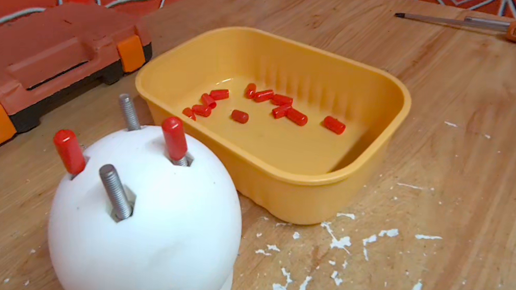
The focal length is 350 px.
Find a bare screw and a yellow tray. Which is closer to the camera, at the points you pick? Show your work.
Bare screw: at (110, 177), depth ≈ 16.1 cm
Yellow tray: at (294, 179), depth ≈ 24.0 cm
Comparison: 16.1 < 24.0
Closer: bare screw
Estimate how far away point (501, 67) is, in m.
0.433
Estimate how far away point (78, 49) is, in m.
0.455
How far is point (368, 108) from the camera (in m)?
0.345
